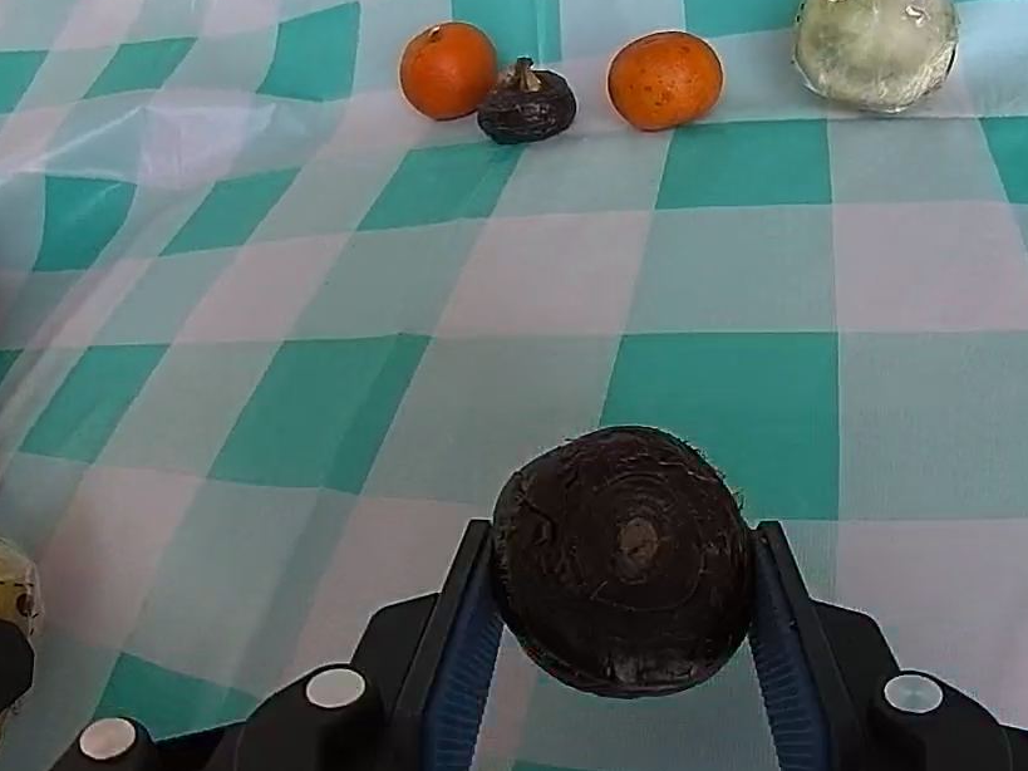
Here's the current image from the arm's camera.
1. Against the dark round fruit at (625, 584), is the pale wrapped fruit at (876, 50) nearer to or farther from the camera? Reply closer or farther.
farther
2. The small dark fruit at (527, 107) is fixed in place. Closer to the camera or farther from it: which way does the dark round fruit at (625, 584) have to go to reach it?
farther
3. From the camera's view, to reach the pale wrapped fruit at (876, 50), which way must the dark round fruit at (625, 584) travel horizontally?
right
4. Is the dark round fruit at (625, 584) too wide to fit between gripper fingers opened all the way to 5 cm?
no
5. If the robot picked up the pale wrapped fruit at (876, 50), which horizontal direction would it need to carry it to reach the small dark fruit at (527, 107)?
left
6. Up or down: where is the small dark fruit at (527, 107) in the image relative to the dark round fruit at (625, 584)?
up
